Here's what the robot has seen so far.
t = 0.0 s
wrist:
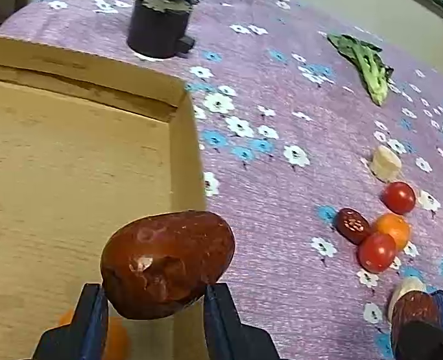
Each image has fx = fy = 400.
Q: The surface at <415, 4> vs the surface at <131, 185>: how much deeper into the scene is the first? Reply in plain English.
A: Estimated 101.6 centimetres.
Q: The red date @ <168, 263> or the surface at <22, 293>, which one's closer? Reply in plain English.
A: the red date @ <168, 263>
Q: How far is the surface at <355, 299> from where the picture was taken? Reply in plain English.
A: The surface at <355, 299> sits about 26.2 centimetres away.
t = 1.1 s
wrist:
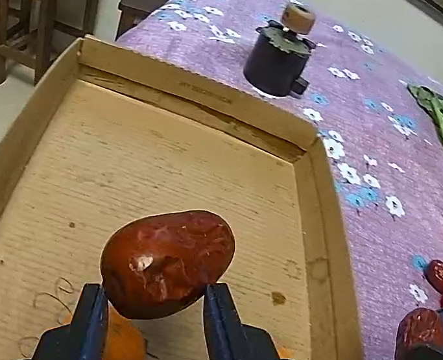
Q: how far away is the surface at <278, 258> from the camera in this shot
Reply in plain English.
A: It's roughly 25.7 centimetres from the lens.
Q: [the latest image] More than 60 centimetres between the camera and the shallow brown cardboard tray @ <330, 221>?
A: No.
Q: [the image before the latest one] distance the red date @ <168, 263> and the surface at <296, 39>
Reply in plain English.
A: It's about 52.3 centimetres.
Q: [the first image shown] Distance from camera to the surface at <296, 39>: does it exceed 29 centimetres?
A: Yes.
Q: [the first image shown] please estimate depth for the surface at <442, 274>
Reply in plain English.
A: It's 32.1 centimetres away.
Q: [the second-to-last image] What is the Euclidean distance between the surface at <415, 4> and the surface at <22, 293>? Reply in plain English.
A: I get 155.2 centimetres.
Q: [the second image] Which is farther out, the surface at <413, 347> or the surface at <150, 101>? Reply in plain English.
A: It's the surface at <150, 101>.
